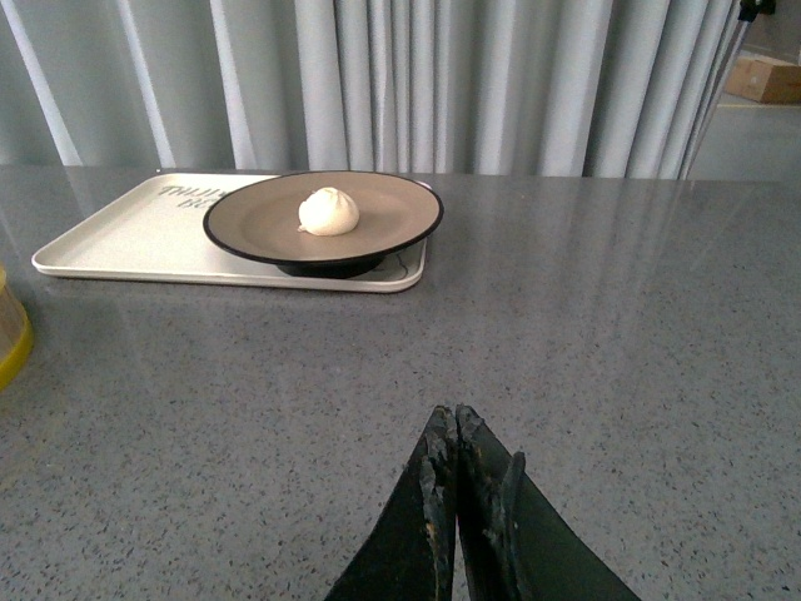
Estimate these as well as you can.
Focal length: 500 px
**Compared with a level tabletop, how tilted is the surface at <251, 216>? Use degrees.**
24

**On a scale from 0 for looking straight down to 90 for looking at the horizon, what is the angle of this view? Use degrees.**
58

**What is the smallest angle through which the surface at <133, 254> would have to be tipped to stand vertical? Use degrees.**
89

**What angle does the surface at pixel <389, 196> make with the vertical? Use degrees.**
66

